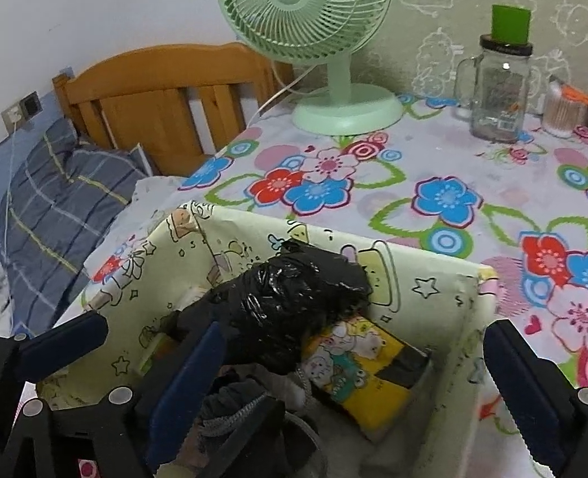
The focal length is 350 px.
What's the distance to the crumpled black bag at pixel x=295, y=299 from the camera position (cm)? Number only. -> 14.9
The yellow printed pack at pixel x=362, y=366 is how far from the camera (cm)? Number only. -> 15.7
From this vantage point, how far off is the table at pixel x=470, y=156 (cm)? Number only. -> 38.8
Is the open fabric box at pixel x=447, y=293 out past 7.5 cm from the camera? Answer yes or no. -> Yes
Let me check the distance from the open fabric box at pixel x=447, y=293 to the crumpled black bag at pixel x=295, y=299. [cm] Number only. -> 7.9
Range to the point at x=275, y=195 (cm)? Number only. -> 39.1
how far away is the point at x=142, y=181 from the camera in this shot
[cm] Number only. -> 71.6
